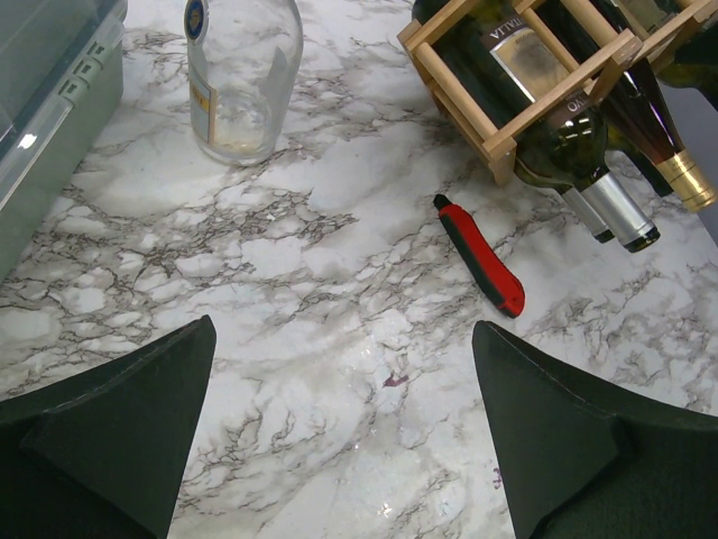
**Question:** Width across the red utility knife, please.
**Answer:** 3cm

**Question:** Next: overall length of the red utility knife.
**Answer:** 16cm

**Question:** At what distance from the camera does the wine bottle at (x=634, y=106) appear?
**Answer:** 45cm

**Question:** How far from the camera would you say the red utility knife is?
**Answer:** 47cm

